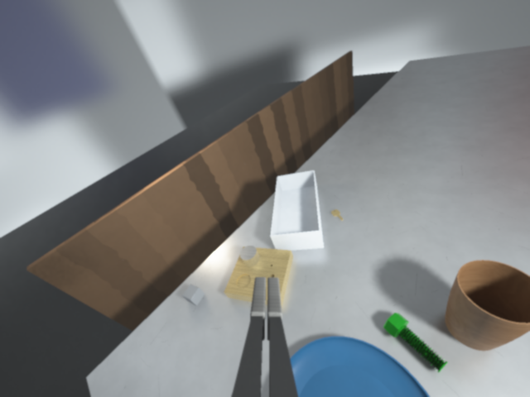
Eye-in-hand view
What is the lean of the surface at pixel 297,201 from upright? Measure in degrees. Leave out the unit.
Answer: 90
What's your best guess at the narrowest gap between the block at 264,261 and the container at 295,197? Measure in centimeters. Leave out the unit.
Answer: 1
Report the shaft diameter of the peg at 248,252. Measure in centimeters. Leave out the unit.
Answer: 4
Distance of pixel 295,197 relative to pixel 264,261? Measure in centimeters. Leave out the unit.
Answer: 24
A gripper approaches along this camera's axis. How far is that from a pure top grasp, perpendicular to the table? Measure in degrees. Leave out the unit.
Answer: 52
